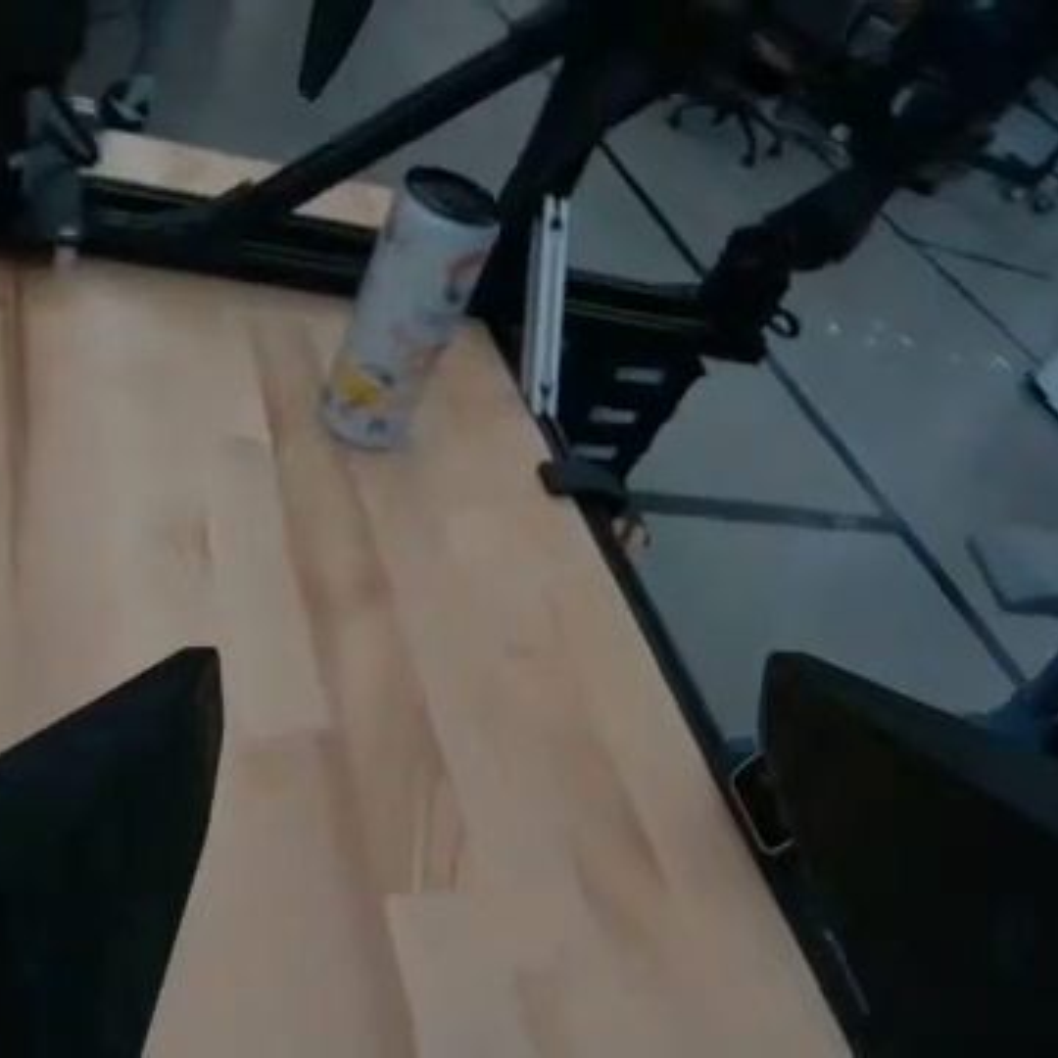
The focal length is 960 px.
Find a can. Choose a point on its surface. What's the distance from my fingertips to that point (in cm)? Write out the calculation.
Where the fingertips would meet: pixel (517, 705), depth ~ 11.0 cm
Can: pixel (445, 216), depth ~ 47.7 cm
Forward = object depth - fingertip depth = 47.7 - 11.0 = 36.7 cm
Right of the fingertips ~ -0.2 cm
Down from the fingertips ~ -18.1 cm
Total distance = sqrt(forward**2 + right**2 + down**2) = sqrt(36.7**2 + (-0.2)**2 + (-18.1)**2) = 40.9 cm
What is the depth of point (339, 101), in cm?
311.8
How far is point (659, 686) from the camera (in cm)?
52.6
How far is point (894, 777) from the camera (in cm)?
8.4
